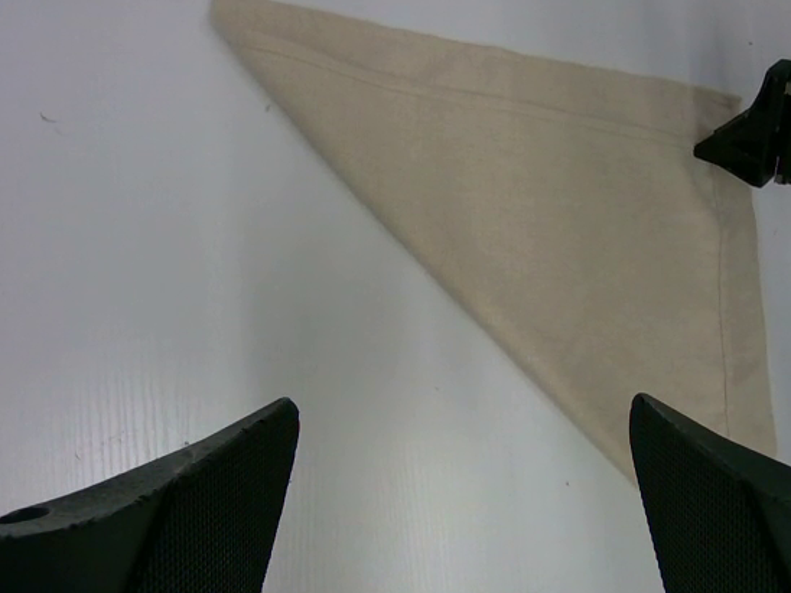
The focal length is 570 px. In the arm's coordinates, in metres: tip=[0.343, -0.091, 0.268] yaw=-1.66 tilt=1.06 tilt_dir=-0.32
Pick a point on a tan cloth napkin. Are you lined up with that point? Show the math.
Tan cloth napkin: at (544, 185)
Spot straight below the gripper: (320, 406)
Error right in the picture ≈ 0.175 m
Error up in the picture ≈ 0.182 m
Picture right, in the arm's axes = (cos(yaw), sin(yaw)) = (cos(-1.66), sin(-1.66)) = (-0.089, -0.996)
Picture up, in the arm's axes = (-sin(yaw), cos(yaw)) = (0.996, -0.089)
Move = error right × picture right + error up × picture up = 0.175 × (-0.089, -0.996) + 0.182 × (0.996, -0.089) = (0.166, -0.190) m
Goal = tip + move = (0.343, -0.091) + (0.166, -0.190) = (0.509, -0.281) m
Length of the move = √(0.166² + (-0.190)²) = 0.252 m
Lined up (within 0.02 m)? 0.252 ≥ 0.02, so no
